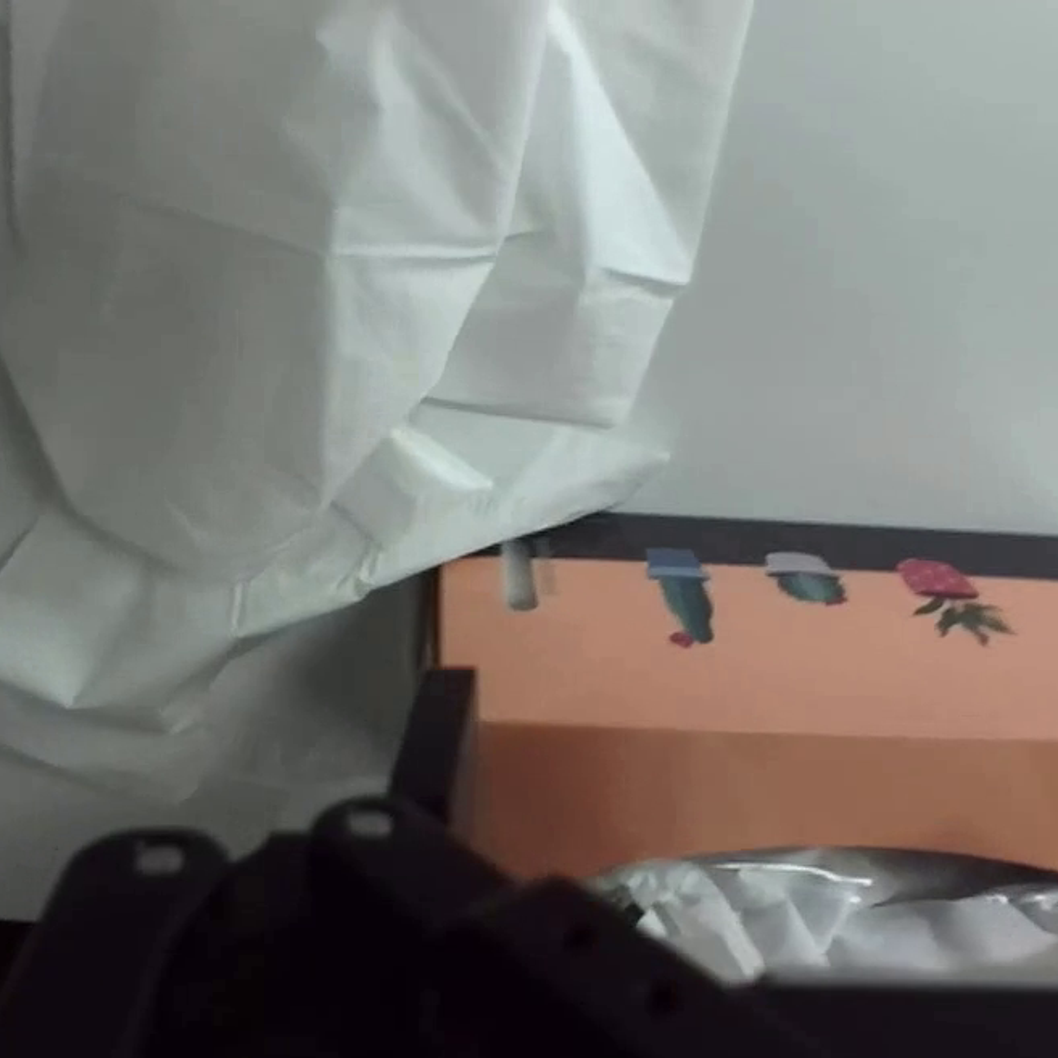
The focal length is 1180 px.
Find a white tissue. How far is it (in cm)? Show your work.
Pixel: (361, 195)
Edges: (7, 363), (625, 412)
Span in the image = sqrt((625 - 7)^2 + (412 - 363)^2) = 620 px
Physical span: about 19.0 cm
Distance from the camera = focal length * physical span / span in the image = 1180 * 19.0 / 620 = 36.2 cm
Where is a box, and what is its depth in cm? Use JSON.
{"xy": [770, 681], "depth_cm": 32.8}
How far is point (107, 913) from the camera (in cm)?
10.0
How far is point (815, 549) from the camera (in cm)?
40.3
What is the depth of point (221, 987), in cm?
11.0
